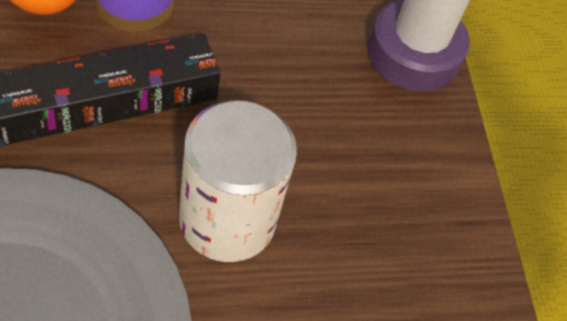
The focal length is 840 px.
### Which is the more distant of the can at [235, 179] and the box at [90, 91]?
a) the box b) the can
a

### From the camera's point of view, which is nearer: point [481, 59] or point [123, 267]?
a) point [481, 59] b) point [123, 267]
b

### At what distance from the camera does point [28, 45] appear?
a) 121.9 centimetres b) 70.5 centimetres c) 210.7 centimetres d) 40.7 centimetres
b

